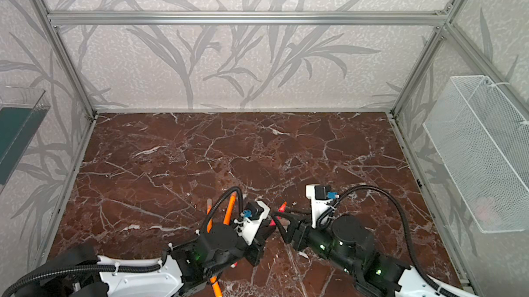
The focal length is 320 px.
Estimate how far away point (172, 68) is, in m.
1.13
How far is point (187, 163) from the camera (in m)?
1.08
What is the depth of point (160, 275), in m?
0.56
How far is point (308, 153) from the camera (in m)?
1.11
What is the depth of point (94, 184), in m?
1.03
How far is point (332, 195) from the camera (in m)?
0.68
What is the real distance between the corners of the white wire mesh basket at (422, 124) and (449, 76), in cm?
16.6
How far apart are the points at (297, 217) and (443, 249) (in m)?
0.52
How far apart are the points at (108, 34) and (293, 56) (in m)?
0.61
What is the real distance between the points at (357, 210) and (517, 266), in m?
0.38
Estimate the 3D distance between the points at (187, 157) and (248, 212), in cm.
48.4
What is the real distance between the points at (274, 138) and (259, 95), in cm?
18.5
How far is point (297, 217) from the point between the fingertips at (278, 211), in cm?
8.8
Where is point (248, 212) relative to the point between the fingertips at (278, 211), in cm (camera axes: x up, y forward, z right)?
2.4, -11.0, -8.0
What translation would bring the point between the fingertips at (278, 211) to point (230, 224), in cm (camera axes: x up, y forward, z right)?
-0.1, -11.5, -11.7
